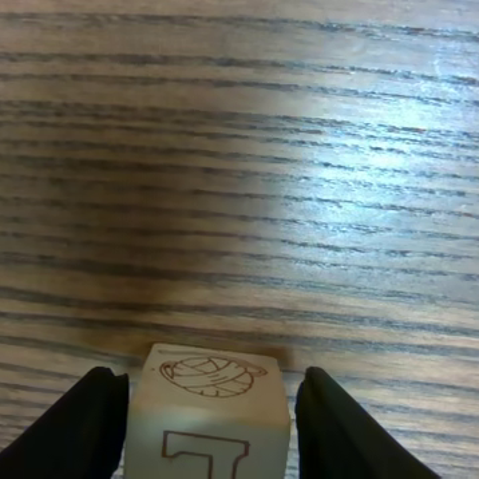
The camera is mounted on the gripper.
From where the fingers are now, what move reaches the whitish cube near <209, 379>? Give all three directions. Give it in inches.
I'd say 0.1 inches to the right, 0.2 inches up and 0.0 inches back.
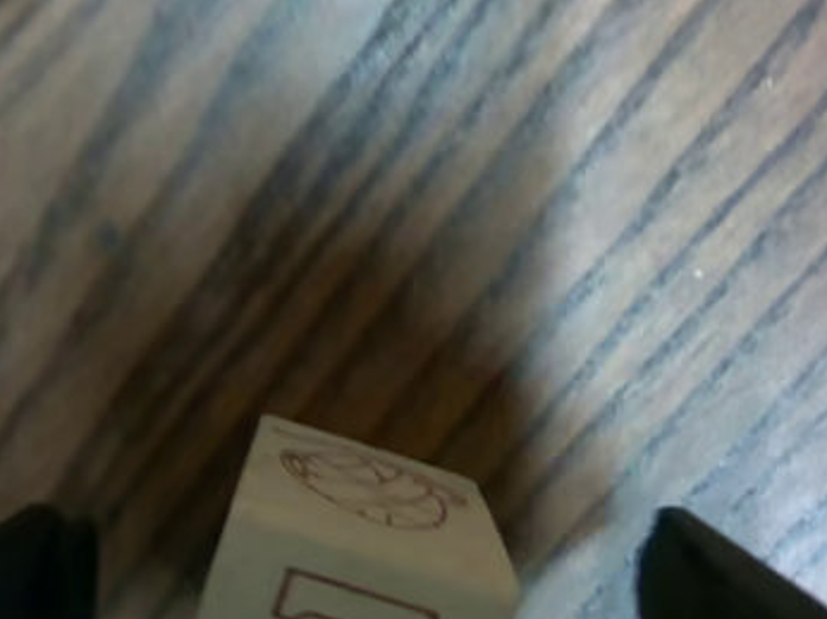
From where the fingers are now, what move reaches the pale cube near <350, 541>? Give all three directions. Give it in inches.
I'd say 0.1 inches to the right, 0.6 inches up and 0.5 inches back.
